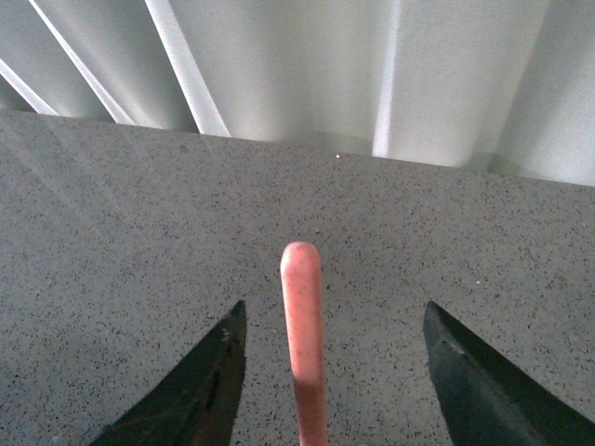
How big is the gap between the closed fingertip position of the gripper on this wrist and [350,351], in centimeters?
17.8

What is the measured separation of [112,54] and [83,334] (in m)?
0.269

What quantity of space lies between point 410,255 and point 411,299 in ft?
0.128

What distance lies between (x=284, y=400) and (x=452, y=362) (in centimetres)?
19.6

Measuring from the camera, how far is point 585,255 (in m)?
0.277

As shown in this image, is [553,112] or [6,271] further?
[6,271]

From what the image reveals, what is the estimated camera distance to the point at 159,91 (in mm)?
408

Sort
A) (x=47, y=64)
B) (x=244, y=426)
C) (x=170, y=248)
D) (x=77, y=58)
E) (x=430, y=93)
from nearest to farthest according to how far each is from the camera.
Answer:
(x=244, y=426), (x=430, y=93), (x=170, y=248), (x=77, y=58), (x=47, y=64)

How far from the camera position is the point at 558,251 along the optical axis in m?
0.282

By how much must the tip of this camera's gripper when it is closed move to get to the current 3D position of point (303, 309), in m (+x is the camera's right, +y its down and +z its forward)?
(-0.007, -0.007, -0.028)

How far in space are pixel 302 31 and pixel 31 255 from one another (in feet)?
1.093

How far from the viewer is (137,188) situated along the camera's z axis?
15.41 inches

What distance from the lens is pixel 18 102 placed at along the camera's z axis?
0.506m

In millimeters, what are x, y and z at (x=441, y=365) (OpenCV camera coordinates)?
(34, 33, 87)

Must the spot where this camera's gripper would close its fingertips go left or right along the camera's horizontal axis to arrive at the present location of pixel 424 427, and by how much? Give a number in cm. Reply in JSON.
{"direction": "right", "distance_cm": 7.1}

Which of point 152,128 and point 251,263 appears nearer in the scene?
point 251,263

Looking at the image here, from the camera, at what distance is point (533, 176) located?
13.36 inches

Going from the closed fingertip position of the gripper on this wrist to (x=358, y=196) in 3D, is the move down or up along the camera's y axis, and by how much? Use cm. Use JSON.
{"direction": "up", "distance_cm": 5.1}

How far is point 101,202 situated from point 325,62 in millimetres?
268

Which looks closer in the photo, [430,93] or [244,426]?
[244,426]

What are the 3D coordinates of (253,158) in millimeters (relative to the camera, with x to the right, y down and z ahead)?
(-46, -73, 389)

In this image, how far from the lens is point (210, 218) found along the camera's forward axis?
1.154 ft

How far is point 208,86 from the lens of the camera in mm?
353

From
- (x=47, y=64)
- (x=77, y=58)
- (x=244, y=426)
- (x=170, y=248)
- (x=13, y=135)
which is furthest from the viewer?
(x=13, y=135)

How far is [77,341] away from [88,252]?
0.292ft

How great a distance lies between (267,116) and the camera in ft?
1.254

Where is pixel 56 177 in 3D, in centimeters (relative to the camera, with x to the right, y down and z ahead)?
(-27.7, -5.7, 42.1)
